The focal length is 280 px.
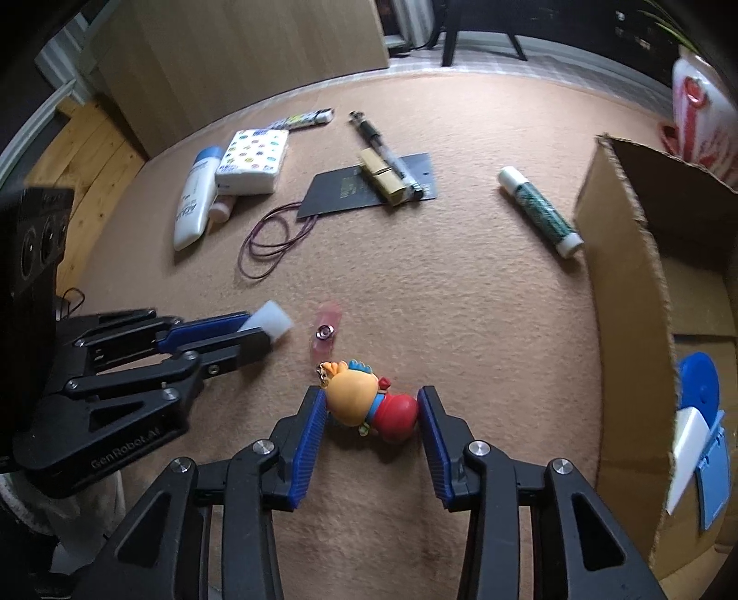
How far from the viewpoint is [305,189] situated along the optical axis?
0.206 metres

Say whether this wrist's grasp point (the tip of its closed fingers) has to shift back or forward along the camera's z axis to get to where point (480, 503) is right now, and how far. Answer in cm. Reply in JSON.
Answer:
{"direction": "back", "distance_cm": 7.3}

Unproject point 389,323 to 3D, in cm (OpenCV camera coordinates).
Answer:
(1.0, 0.2, 14.9)

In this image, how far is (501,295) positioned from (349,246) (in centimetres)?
9.5

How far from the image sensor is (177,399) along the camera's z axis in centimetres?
8.5

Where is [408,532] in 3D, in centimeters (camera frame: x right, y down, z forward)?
(1.8, 10.2, 10.8)

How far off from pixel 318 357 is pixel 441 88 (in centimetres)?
30.0

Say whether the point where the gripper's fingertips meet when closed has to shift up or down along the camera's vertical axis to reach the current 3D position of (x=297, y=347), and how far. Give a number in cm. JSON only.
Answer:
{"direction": "up", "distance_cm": 2.1}

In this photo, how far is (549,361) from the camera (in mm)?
121

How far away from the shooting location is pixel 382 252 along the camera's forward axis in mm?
166

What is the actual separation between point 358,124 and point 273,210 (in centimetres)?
11.6

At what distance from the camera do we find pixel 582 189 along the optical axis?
0.120m

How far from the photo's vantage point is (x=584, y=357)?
0.115 m

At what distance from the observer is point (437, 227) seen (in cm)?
16.3

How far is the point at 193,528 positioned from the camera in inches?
1.86

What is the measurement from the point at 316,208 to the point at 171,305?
5.95 inches

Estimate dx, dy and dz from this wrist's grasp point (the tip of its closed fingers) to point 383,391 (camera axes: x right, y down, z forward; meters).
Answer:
(0.004, -0.005, -0.005)

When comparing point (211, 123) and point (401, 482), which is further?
point (211, 123)

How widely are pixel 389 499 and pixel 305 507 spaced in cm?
4.6

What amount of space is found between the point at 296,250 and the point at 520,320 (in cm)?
14.5

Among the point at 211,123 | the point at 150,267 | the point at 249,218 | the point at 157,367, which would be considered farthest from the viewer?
the point at 211,123

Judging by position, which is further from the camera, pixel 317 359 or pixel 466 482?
pixel 317 359

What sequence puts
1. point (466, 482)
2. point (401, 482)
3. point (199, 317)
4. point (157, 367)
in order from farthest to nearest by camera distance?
1. point (199, 317)
2. point (401, 482)
3. point (157, 367)
4. point (466, 482)

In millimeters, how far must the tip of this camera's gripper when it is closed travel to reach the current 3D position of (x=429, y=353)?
36

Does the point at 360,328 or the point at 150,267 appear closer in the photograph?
the point at 360,328

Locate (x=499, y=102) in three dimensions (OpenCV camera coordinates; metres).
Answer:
(0.129, -0.217, 0.200)

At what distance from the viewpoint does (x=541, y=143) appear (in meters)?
0.170
